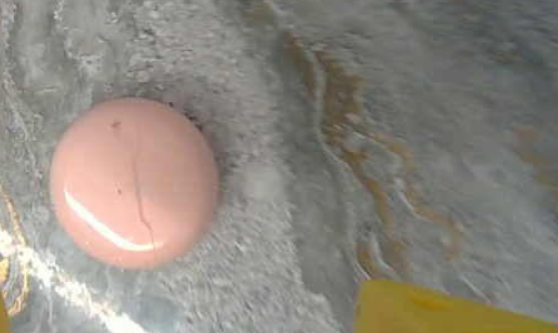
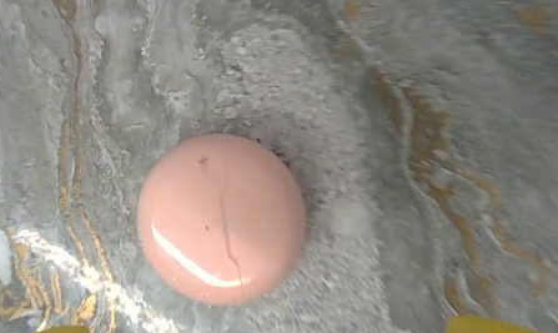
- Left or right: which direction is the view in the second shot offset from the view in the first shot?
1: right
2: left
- 2: left
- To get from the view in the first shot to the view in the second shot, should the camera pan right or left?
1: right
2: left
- 2: left
